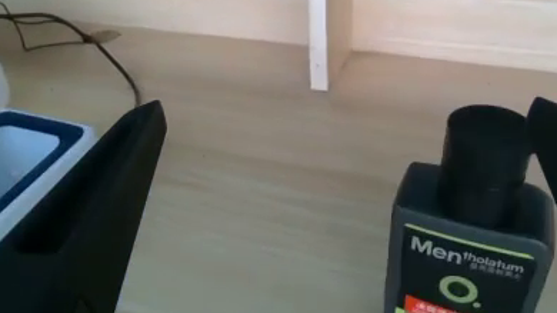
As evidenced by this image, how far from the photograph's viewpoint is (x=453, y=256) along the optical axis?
0.580 feet

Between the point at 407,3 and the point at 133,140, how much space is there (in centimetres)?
41.4

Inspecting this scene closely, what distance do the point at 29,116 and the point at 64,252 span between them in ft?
0.953

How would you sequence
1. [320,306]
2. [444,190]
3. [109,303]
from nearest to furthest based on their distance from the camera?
[109,303]
[444,190]
[320,306]

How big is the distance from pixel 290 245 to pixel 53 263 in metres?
0.236

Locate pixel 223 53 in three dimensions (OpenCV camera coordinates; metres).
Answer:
(-0.062, -0.117, 0.538)

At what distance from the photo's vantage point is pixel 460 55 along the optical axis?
1.522 feet

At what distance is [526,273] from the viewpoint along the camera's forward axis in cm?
16.7

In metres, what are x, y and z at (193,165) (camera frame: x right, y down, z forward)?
(-0.067, 0.007, 0.382)

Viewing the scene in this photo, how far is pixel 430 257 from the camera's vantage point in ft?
0.600

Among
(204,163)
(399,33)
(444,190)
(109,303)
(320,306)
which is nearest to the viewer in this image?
(109,303)

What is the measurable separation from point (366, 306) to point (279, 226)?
0.272 feet

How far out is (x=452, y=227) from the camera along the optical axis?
6.71 inches

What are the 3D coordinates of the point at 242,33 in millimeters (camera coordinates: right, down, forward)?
(-43, -146, 560)

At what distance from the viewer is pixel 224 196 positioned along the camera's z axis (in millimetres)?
349

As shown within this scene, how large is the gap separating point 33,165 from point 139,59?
28.0 cm

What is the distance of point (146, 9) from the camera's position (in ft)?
1.976

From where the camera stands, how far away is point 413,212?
17.6 cm

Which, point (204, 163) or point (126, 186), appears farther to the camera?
point (204, 163)

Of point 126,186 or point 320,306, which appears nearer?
point 126,186

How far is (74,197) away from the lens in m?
0.090

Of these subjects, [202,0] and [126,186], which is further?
[202,0]

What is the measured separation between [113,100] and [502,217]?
0.405m
